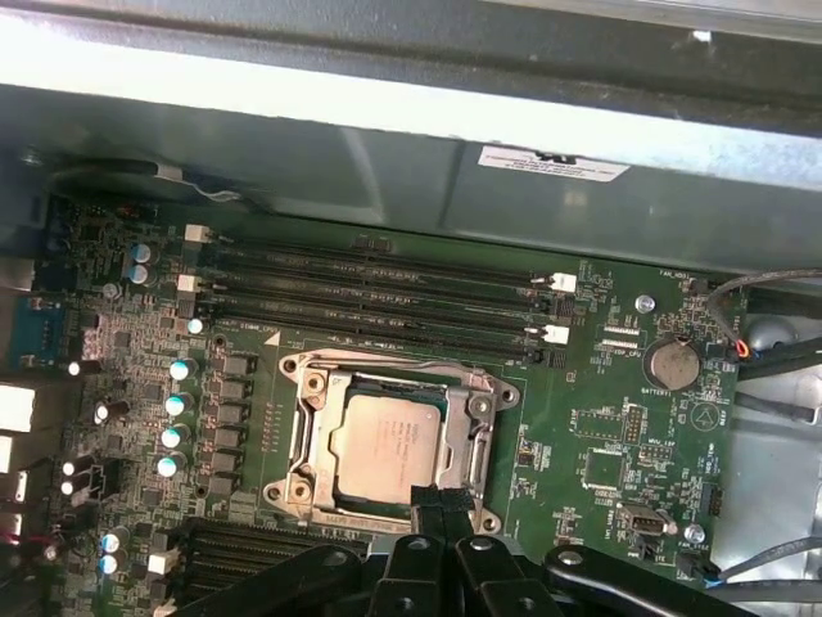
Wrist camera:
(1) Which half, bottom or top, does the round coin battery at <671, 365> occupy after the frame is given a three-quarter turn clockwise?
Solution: Top
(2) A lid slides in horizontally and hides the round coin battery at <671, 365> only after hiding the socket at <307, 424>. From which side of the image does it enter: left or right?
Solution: Left
